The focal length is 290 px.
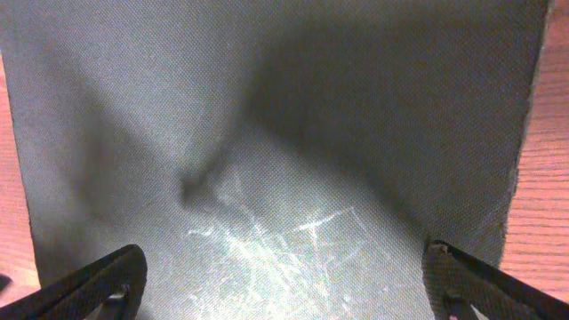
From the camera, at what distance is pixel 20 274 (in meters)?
0.29

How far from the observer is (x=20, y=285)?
0.29 metres

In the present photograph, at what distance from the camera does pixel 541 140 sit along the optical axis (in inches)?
5.79

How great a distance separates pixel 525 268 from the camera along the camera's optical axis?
0.16m

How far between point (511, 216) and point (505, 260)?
0.03m

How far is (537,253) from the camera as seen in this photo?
0.520ft

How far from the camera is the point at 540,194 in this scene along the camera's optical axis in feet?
0.50

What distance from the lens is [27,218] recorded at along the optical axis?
10.63 inches

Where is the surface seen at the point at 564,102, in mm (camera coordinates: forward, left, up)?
(141, -139, 28)

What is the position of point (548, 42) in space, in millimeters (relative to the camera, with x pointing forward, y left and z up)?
(138, -129, 56)

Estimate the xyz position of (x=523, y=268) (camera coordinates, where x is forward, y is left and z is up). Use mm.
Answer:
(162, -137, -62)

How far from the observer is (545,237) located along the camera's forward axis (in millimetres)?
156

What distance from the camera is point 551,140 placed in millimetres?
146
